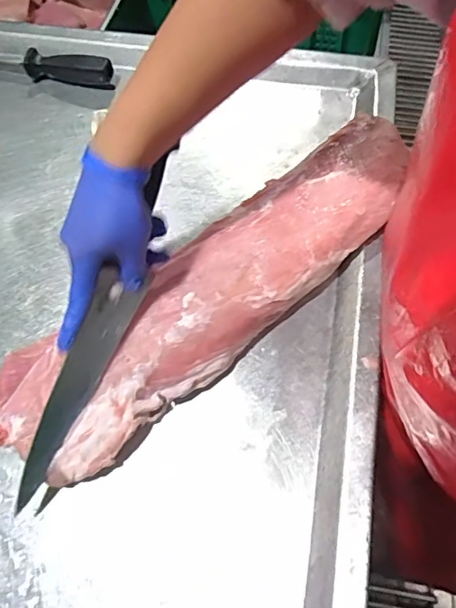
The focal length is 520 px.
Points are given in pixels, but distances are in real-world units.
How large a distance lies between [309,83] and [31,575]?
638 millimetres

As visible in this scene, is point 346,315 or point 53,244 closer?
point 346,315

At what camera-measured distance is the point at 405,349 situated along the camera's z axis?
351 millimetres

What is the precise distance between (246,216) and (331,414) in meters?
0.222

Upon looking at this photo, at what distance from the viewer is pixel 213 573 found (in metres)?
0.491

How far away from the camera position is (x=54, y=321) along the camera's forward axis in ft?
1.928

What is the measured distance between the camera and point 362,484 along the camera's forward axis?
482 millimetres

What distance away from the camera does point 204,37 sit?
37.6 centimetres

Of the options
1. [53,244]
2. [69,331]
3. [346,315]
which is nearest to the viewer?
[69,331]

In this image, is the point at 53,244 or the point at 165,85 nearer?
the point at 165,85

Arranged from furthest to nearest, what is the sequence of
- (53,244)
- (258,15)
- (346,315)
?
(53,244) → (346,315) → (258,15)

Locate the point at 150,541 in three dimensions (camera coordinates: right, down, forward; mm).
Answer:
(-68, 211, 504)

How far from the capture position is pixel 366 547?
0.466 meters

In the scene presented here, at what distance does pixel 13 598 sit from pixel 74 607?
55mm

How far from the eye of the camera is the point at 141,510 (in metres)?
0.514

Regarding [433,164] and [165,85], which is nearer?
[433,164]

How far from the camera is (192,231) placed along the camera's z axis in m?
0.621

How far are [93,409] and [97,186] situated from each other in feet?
0.670

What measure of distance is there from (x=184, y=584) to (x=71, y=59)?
0.650 m

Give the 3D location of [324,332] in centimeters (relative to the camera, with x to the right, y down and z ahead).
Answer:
(10.6, 2.6, 55.8)

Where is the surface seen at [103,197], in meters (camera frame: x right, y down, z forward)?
(-0.098, -0.089, 0.419)

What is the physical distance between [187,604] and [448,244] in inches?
15.01

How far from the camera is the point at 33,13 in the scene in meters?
1.418
